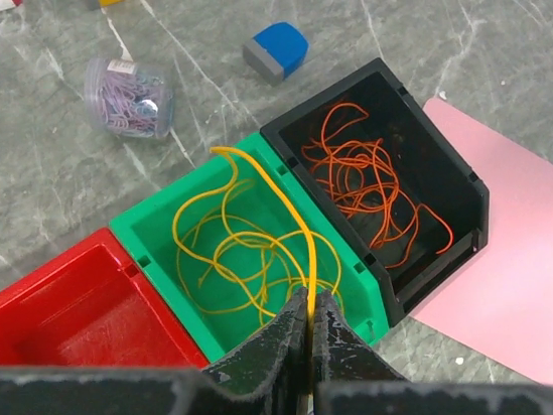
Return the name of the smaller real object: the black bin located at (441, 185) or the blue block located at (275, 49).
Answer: The blue block.
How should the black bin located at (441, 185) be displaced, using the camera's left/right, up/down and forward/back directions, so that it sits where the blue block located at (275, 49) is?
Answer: 146 millimeters left, 129 millimeters up, 26 millimeters forward.
